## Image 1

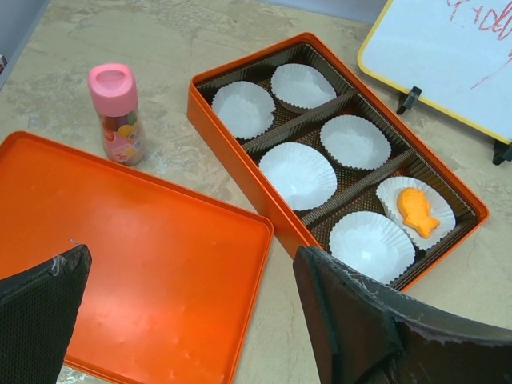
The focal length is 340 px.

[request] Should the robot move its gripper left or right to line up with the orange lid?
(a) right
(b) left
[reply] b
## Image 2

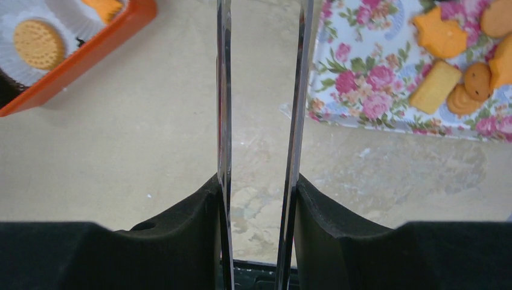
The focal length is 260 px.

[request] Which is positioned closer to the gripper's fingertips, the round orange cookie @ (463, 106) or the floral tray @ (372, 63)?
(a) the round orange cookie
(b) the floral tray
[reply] b
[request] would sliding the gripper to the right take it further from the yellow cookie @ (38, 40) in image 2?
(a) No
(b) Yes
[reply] b
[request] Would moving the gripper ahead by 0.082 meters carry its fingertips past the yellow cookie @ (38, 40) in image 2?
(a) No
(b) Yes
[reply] a
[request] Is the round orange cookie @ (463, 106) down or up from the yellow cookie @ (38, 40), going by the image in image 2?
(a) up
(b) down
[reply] b
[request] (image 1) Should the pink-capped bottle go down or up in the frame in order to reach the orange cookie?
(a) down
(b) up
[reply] a
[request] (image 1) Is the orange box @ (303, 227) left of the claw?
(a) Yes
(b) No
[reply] b
